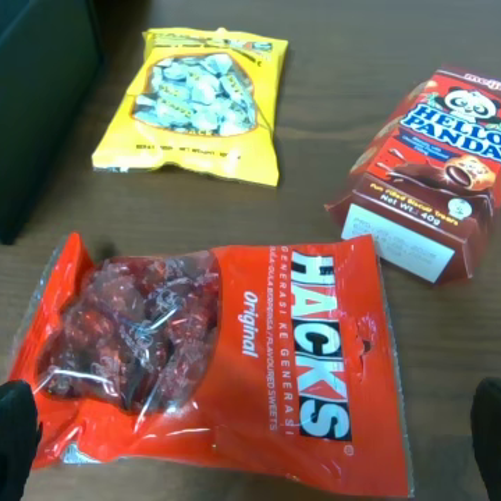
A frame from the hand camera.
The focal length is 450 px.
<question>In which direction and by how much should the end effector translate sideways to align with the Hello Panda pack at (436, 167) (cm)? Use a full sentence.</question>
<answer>The sideways correction needed to align the end effector with the Hello Panda pack at (436, 167) is 9.7 cm right.</answer>
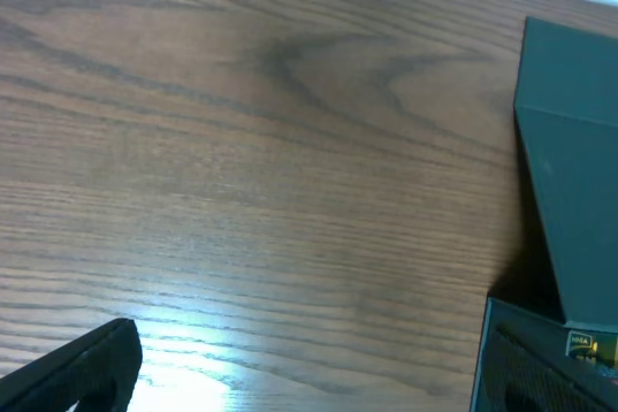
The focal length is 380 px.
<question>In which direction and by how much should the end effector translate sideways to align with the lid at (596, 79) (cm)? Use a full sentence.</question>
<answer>The sideways correction needed to align the end effector with the lid at (596, 79) is 25.6 cm right.</answer>
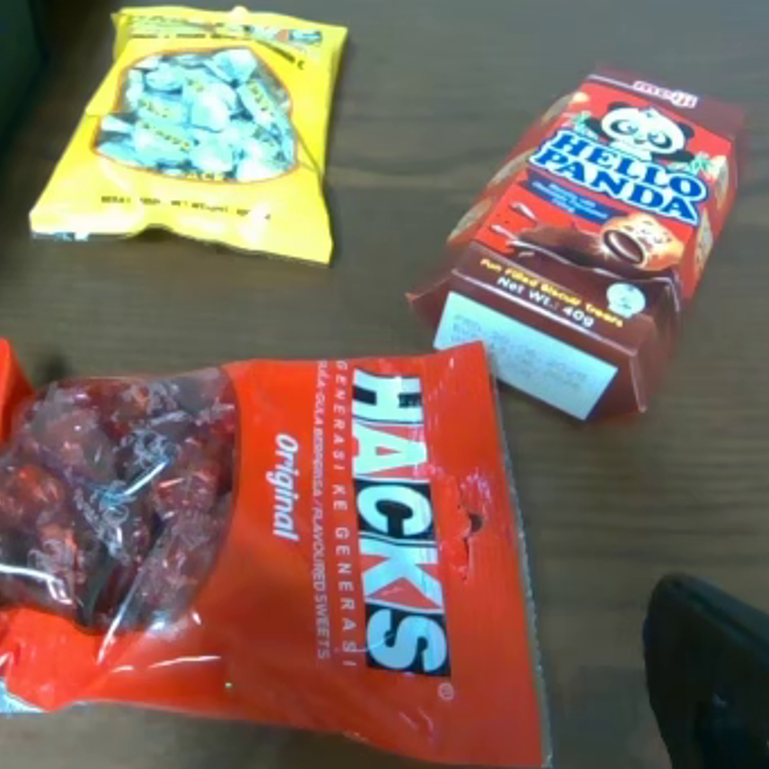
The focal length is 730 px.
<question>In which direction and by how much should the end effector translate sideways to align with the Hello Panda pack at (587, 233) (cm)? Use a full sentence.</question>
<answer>The sideways correction needed to align the end effector with the Hello Panda pack at (587, 233) is 9.7 cm right.</answer>
